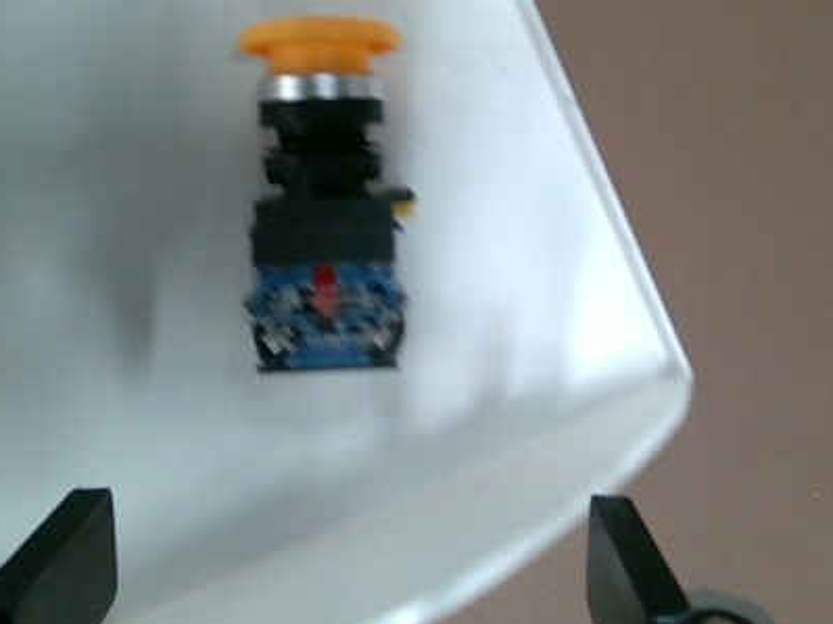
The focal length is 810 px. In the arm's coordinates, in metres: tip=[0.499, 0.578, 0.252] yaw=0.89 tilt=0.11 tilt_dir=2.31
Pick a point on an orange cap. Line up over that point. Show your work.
Orange cap: at (307, 44)
Where the gripper would land: (366, 445)
Offset right in the picture ≈ -0.012 m
Offset up in the picture ≈ 0.100 m
Picture right, in the arm's axes = (cos(yaw), sin(yaw)) = (cos(0.89), sin(0.89)) = (0.629, 0.777)
Picture up, in the arm's axes = (-sin(yaw), cos(yaw)) = (-0.777, 0.629)
Move = offset right × picture right + offset up × picture up = -0.012 × (0.629, 0.777) + 0.100 × (-0.777, 0.629) = (-0.085, 0.054) m
Target = tip + move = (0.499, 0.578) + (-0.085, 0.054) = (0.414, 0.632) m
Length of the move = √((-0.085)² + 0.054²) = 0.101 m
Lined up before moving (within 0.02 m)? 0.101 ≥ 0.02, so no
